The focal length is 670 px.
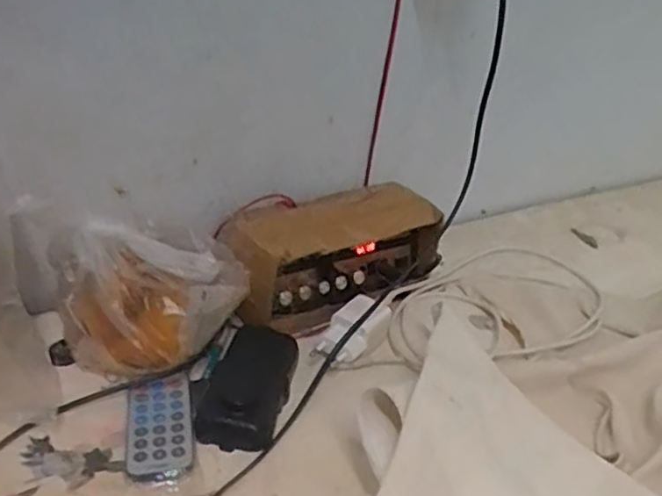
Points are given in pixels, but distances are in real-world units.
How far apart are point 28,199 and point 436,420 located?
27.2cm

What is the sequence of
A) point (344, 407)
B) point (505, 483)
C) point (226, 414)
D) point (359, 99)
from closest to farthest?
point (505, 483), point (226, 414), point (344, 407), point (359, 99)

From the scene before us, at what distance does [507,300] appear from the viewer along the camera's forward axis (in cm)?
59.6

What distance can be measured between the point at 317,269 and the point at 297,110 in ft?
0.42

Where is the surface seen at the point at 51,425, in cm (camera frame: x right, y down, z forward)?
(-17.4, 11.0, 41.4)

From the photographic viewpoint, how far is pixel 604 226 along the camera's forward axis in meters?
0.75

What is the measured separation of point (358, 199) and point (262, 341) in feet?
0.51

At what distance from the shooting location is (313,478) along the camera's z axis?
40.8 cm

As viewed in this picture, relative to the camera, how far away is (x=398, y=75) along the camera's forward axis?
22.43 inches

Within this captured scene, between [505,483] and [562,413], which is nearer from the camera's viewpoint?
[505,483]

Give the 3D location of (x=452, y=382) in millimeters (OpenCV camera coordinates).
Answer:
(77, 85, 424)

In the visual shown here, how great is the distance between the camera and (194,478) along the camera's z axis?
38.6 centimetres

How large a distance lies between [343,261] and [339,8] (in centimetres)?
19.7

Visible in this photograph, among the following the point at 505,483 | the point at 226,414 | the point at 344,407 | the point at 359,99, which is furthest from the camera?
the point at 359,99

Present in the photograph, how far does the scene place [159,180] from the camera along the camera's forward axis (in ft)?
1.65

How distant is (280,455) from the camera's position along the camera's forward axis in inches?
16.47

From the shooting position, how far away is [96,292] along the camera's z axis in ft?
1.45

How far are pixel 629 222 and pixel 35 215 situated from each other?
2.100ft

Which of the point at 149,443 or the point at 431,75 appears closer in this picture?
the point at 149,443

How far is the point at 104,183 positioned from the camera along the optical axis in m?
0.48

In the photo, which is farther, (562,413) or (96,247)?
(562,413)

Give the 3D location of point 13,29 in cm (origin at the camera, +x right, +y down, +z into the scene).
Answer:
(-18.8, -12.9, 39.7)

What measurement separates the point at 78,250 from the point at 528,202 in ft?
1.73
